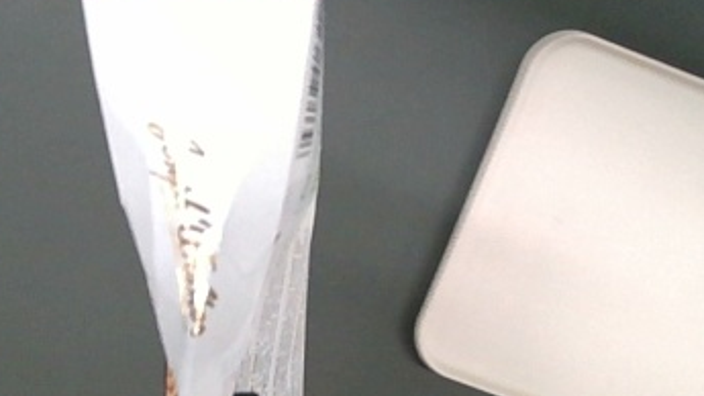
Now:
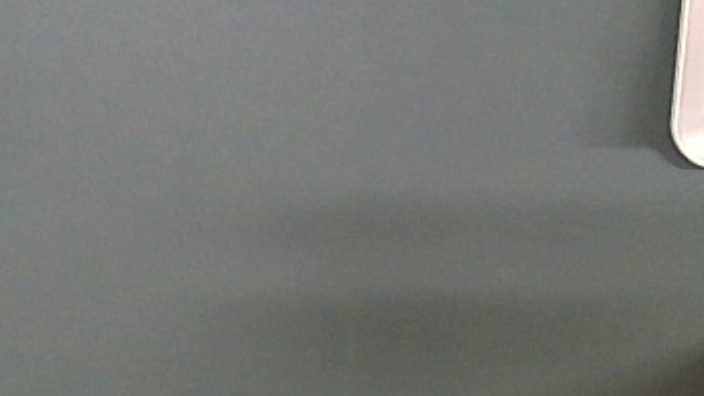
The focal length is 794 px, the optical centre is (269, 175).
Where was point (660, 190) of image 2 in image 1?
[386, 379]
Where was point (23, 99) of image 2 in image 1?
out of view
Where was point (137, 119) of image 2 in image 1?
out of view
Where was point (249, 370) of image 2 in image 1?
out of view
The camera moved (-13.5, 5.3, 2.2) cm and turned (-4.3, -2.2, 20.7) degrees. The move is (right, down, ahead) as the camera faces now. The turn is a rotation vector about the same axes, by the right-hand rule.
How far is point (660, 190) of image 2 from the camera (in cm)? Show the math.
Match in image 1: (386, 379)
Lens distortion: small
Without the rotation = (386, 379) rotated by (4.3, 2.2, -20.7) degrees = (469, 260)
Parallax in x = 469 - 660 = -191 px
Pixels from centre = 469 - 269 = 200 px
Depth = (focal length * move right - pixels from centre * move ahead) / parallax = (794 * (-13.5) - 200 * 2.2) / (-191) = (-10719 - 440) / (-191) = -11159 / (-191) = 58.4 cm
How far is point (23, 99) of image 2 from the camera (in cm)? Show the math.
Match in image 1: out of view, so can't triangulate
Depth ~ 55.1 cm
